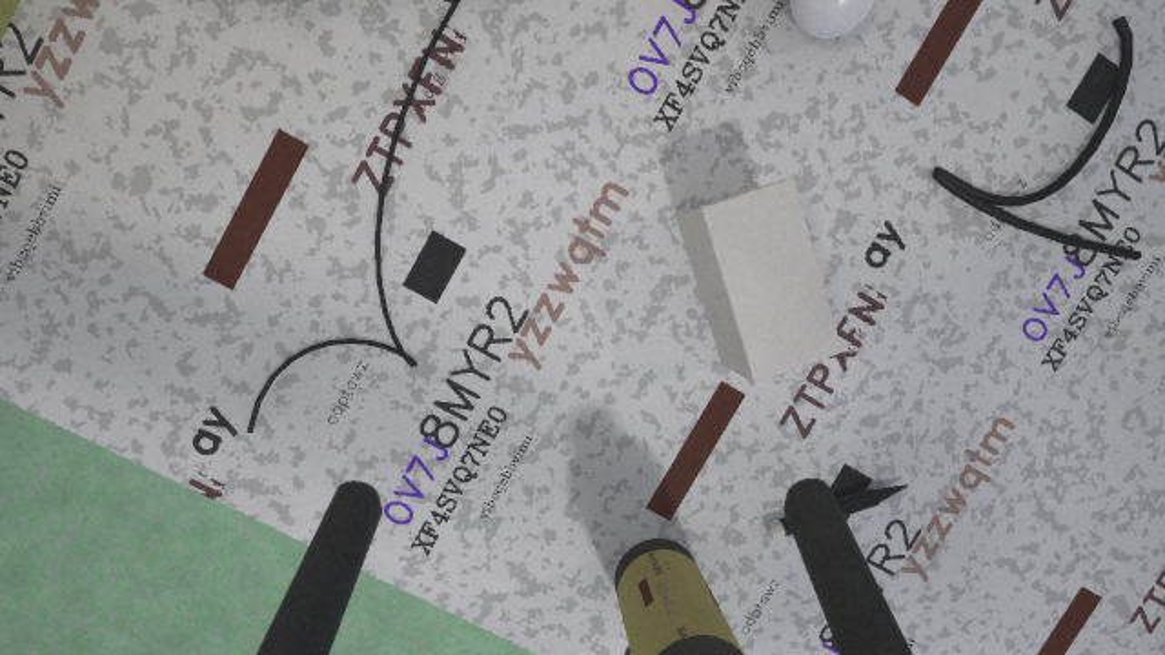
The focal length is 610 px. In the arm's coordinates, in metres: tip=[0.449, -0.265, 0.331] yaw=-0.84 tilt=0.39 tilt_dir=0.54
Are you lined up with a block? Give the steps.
Block: at (759, 281)
Where the gripper would land: (549, 337)
Offset right in the image ≈ 0.106 m
Offset up in the image ≈ 0.036 m
Image right, in the arm's axes = (cos(yaw), sin(yaw)) = (cos(-0.84), sin(-0.84)) = (0.667, -0.745)
Image up, in the arm's axes = (-sin(yaw), cos(yaw)) = (0.745, 0.667)
Move = offset right × image right + offset up × image up = 0.106 × (0.667, -0.745) + 0.036 × (0.745, 0.667) = (0.098, -0.055) m
Goal = tip + move = (0.449, -0.265) + (0.098, -0.055) = (0.547, -0.320) m
Distance to move = √(0.098² + (-0.055)²) = 0.112 m
Lined up (within 0.02 m)? 0.112 ≥ 0.02, so no
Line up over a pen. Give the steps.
Pen: at (847, 506)
Where the gripper would land: (549, 337)
Offset right in the image ≈ 0.184 m
Offset up in the image ≈ -0.107 m
Image right, in the arm's axes = (cos(yaw), sin(yaw)) = (cos(-0.84), sin(-0.84)) = (0.667, -0.745)
Image up, in the arm's axes = (-sin(yaw), cos(yaw)) = (0.745, 0.667)
Move = offset right × image right + offset up × image up = 0.184 × (0.667, -0.745) + (-0.107) × (0.745, 0.667) = (0.043, -0.208) m
Goal = tip + move = (0.449, -0.265) + (0.043, -0.208) = (0.492, -0.473) m
Distance to move = √(0.043² + (-0.208)²) = 0.212 m
Lined up already (within 0.02 m)? 0.212 ≥ 0.02, so no
